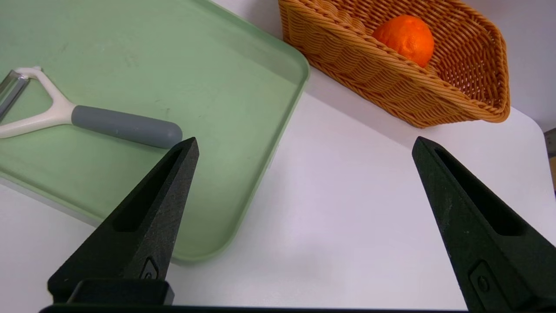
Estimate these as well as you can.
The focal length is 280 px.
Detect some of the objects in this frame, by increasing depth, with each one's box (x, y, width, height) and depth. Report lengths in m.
gray handled peeler: [0, 67, 182, 82]; 0.233 m
green tray: [0, 0, 309, 260]; 0.304 m
orange fruit: [373, 15, 61, 52]; 0.311 m
brown wicker basket: [279, 0, 231, 128]; 0.374 m

